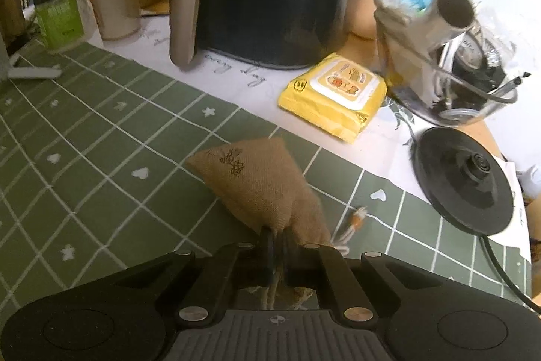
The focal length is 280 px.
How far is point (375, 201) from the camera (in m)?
0.245
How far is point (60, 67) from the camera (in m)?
0.322
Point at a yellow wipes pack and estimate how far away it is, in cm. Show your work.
Location: (338, 95)
Edges: (300, 75), (374, 114)
Size in pixels = sqrt((374 - 300)^2 + (114 - 75)^2) = 84 px
Real size: about 8.9 cm
Distance = focal length * real size / size in pixels = 280 * 8.9 / 84 = 29.7 cm
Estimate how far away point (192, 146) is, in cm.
25.7
